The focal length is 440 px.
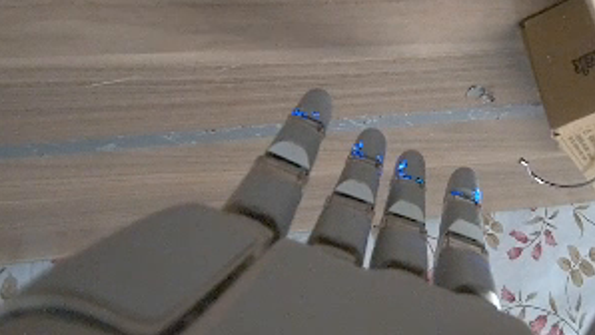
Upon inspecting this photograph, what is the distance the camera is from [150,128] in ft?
1.091

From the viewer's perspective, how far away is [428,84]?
0.282 meters

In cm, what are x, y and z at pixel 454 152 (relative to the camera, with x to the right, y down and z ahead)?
(13.8, -1.2, 37.3)

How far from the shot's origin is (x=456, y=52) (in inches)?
9.95

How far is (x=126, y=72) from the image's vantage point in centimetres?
27.6

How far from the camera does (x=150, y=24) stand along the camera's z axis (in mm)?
242

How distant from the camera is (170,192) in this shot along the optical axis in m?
0.431

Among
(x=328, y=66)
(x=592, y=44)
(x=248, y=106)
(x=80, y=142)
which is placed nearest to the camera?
(x=592, y=44)

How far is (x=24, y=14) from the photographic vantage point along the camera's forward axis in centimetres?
24.0

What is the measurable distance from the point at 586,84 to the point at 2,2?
26.3 centimetres

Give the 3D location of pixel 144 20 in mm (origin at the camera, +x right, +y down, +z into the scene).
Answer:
(-66, -63, 239)

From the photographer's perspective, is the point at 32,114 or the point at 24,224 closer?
the point at 32,114

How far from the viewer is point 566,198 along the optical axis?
504 millimetres

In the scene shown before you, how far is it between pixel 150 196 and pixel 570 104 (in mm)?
354

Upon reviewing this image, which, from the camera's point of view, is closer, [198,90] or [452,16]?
[452,16]

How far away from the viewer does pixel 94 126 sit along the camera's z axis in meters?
0.329

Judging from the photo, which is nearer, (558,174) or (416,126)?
(416,126)

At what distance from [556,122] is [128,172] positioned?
1.035 feet

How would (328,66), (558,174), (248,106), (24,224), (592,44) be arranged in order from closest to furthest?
(592,44), (328,66), (248,106), (558,174), (24,224)

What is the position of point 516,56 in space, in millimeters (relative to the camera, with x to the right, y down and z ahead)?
(136, -65, 254)

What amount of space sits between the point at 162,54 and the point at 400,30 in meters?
0.124

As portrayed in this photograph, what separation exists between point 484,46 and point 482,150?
145 mm

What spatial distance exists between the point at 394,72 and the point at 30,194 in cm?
30.8
